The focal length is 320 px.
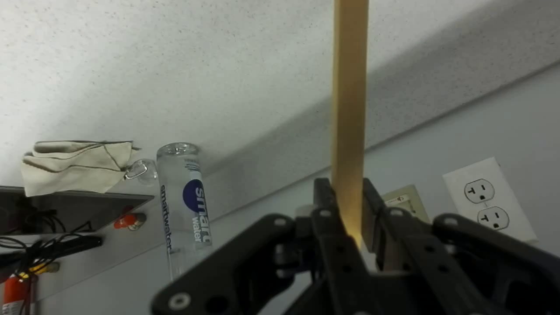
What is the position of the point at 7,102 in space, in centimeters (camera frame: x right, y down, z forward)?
(-32.8, -6.7, 38.5)

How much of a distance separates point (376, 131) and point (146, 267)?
0.734 meters

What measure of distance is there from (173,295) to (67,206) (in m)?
0.802

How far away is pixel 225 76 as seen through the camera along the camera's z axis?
1.455ft

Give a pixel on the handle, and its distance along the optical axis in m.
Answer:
(350, 88), 0.139 m

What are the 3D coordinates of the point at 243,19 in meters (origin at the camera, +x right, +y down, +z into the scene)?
(-0.042, -0.155, 0.358)

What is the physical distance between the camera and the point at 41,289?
129.6 centimetres

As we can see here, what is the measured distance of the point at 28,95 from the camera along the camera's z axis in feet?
1.257

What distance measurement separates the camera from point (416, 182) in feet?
1.611

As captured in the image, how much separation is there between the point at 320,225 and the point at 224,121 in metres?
0.461

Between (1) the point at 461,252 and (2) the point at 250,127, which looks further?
(2) the point at 250,127

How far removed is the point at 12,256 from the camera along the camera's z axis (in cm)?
98.6

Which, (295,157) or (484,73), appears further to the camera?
(295,157)

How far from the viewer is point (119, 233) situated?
39.16 inches

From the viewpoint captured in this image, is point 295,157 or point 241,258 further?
point 295,157

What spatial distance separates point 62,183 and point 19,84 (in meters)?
0.263

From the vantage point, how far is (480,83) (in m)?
0.451

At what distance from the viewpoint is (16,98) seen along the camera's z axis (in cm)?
38.3
